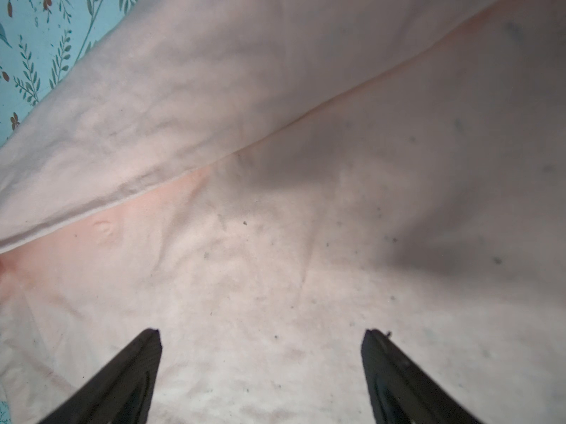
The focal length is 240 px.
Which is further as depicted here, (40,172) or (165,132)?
(40,172)

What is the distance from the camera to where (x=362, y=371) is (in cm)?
13.9

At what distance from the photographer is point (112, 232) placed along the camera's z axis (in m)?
0.18

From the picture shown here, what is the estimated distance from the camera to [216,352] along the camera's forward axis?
17.1 centimetres

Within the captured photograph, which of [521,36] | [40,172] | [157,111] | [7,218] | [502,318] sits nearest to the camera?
[521,36]

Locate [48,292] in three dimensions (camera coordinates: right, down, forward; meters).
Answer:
(-0.248, 0.080, 0.232)

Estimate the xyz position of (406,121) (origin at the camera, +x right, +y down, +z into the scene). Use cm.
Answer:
(5.2, -3.6, 10.6)

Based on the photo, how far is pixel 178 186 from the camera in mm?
149

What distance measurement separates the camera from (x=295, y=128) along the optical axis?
12.0 centimetres

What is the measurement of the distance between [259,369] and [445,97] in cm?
17.5

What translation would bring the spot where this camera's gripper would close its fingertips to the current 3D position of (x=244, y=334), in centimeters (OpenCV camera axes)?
(-1.6, 2.7, 6.4)

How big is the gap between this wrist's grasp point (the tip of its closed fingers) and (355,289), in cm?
5.9

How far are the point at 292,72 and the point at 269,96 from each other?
0.01 metres

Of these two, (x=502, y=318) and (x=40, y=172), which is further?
(x=40, y=172)

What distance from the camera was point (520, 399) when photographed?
0.12 meters

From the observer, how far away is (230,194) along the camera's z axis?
13.9cm

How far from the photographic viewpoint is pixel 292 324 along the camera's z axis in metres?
0.15

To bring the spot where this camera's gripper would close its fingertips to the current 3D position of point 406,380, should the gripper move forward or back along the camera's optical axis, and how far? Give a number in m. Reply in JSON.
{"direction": "back", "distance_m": 0.019}

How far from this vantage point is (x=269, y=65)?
117mm

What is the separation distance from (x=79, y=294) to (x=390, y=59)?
0.30 m

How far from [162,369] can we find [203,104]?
0.659 ft

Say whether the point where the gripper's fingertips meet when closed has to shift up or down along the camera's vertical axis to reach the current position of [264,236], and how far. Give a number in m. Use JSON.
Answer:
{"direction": "up", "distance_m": 0.035}

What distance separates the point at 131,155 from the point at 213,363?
15.0 cm

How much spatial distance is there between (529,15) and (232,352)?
0.21 meters

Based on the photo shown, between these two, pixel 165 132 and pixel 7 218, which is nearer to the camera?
pixel 165 132

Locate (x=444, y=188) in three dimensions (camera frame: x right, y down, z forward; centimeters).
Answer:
(6.8, -0.9, 10.8)

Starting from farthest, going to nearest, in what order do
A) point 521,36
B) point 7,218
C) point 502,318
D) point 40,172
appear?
point 7,218 > point 40,172 > point 502,318 > point 521,36
